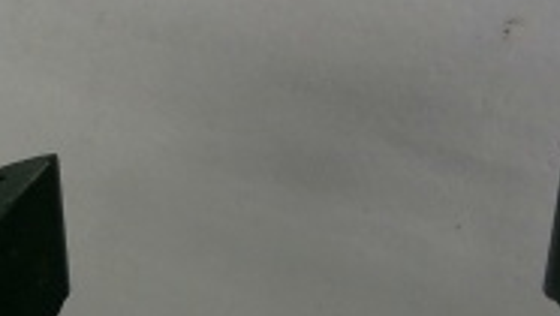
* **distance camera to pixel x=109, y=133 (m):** 0.149
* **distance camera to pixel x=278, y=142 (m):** 0.140
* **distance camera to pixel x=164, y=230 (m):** 0.149
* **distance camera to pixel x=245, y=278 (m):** 0.145
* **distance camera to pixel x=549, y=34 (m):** 0.124
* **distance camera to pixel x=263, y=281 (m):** 0.144
